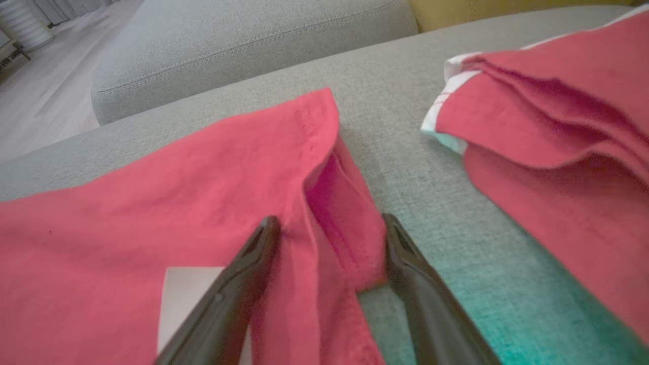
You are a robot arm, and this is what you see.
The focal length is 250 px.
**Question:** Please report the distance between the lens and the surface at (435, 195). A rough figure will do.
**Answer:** Roughly 10 cm.

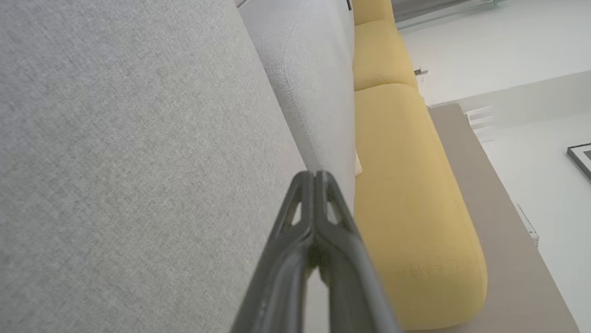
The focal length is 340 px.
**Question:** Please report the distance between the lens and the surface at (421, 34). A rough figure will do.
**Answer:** Roughly 300 cm.

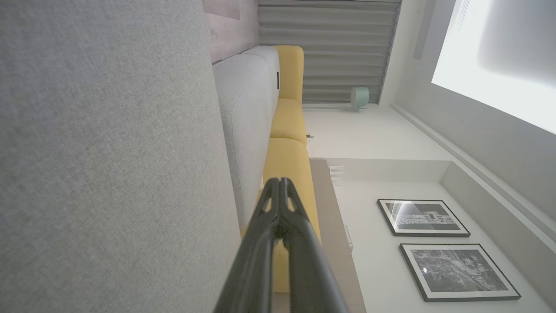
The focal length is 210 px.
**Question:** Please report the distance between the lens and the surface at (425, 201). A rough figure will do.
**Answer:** Roughly 193 cm.

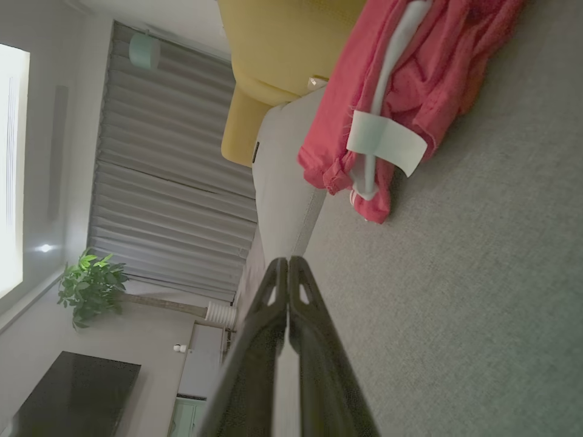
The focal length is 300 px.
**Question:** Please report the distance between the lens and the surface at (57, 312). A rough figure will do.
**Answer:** Roughly 304 cm.

